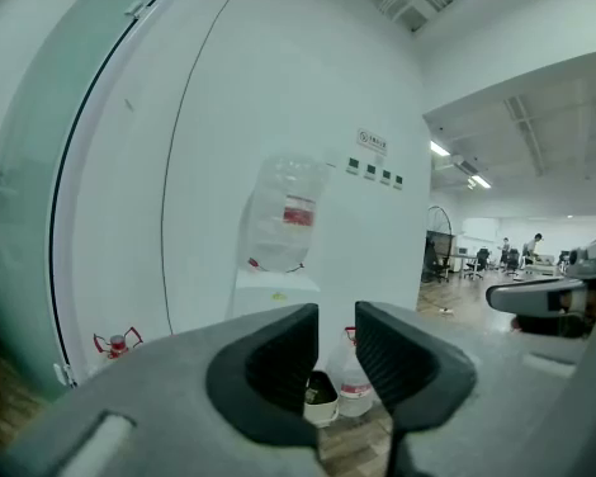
The distance of the inverted bottle at (284, 216) from the surface at (463, 190) is about 614.9 centimetres.
Ranking the surface at (463, 190) and the inverted bottle at (284, 216) by depth, the farther comes out as the surface at (463, 190).
From where the picture was taken, the surface at (292, 275) is about 77.8 centimetres away.
The camera depth at the surface at (452, 135) is 278.0 centimetres.
Measured in 3D, the distance from the surface at (292, 275) to the surface at (254, 60) is 109.9 centimetres.
The camera's distance to the surface at (254, 60) comes out to 77.3 centimetres.
The camera's distance to the surface at (211, 99) comes out to 75.3 centimetres.
